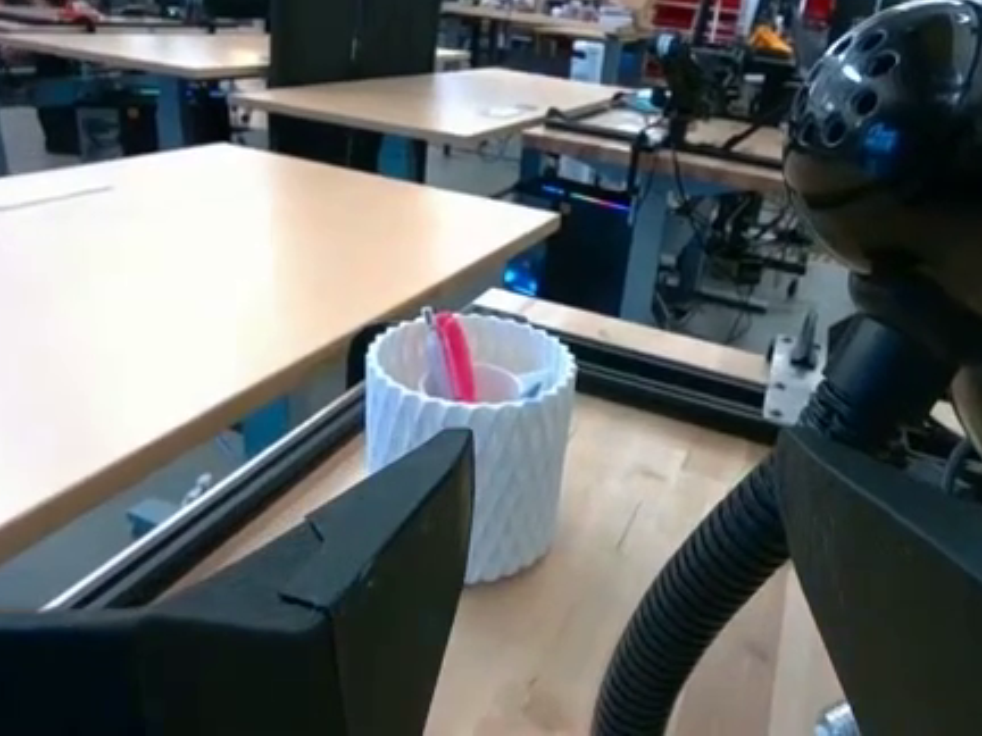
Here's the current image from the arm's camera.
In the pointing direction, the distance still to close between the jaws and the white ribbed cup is 238mm.
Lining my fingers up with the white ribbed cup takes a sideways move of 35mm left.
